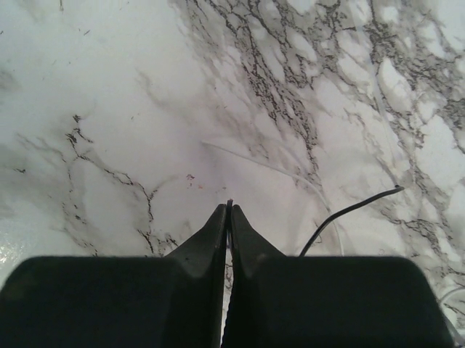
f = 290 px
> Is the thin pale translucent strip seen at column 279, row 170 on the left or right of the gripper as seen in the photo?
right
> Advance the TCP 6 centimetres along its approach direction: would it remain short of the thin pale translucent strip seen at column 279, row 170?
no
